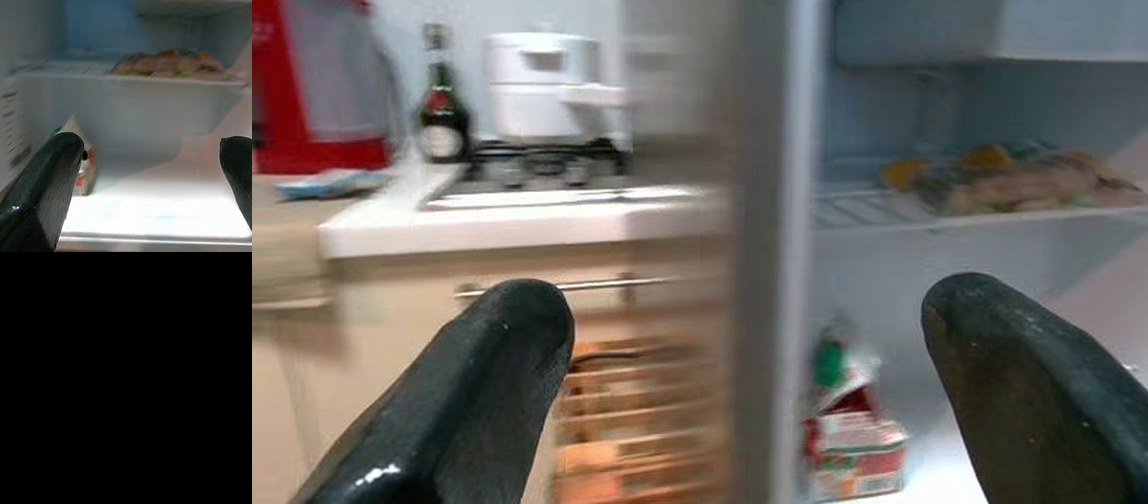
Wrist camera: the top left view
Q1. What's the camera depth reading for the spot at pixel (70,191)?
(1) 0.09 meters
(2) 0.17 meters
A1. 1

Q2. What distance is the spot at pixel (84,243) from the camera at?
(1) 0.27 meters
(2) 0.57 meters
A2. 1

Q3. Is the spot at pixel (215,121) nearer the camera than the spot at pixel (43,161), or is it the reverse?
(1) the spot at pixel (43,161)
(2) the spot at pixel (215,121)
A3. 1

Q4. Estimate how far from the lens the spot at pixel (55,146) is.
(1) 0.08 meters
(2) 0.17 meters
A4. 1

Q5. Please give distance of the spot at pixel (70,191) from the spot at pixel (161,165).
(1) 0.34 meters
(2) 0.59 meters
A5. 1

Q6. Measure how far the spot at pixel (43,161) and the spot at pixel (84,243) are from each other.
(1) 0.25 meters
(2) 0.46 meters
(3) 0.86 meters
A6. 1

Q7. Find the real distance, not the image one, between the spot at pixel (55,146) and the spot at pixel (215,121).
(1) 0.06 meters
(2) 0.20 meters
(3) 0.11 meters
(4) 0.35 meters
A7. 4

